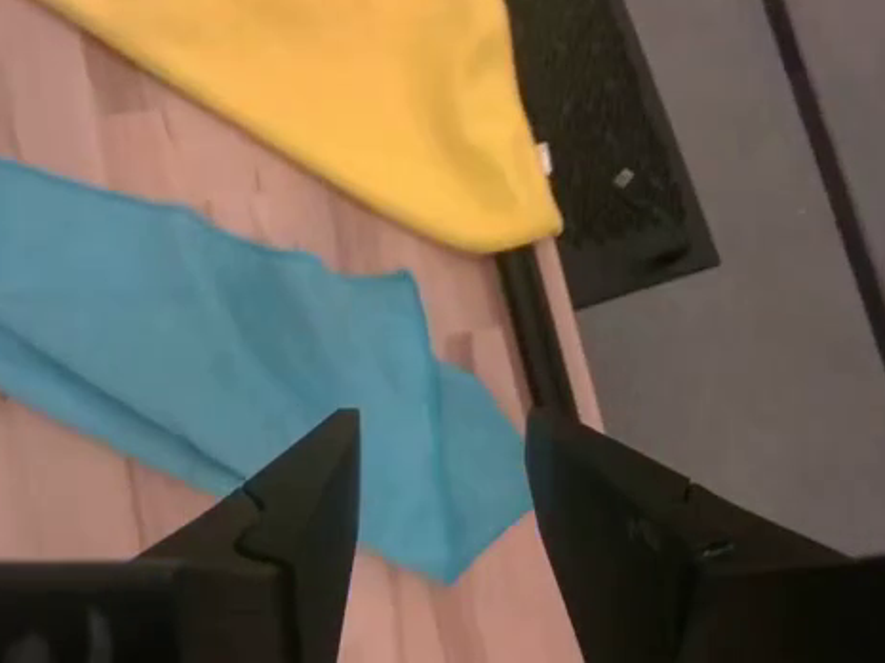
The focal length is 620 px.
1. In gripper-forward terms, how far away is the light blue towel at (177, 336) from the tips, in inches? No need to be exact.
About 9 inches.
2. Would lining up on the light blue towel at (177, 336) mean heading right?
no
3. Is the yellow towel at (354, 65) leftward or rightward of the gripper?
left
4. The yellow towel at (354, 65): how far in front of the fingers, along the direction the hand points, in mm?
Something like 332 millimetres.
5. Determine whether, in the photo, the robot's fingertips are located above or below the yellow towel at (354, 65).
In the photo, the robot's fingertips are below the yellow towel at (354, 65).
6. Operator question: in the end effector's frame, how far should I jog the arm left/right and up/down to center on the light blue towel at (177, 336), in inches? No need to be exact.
It's 5 inches left and 3 inches down.
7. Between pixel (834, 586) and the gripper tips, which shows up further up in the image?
In the image, the gripper tips appear further up.
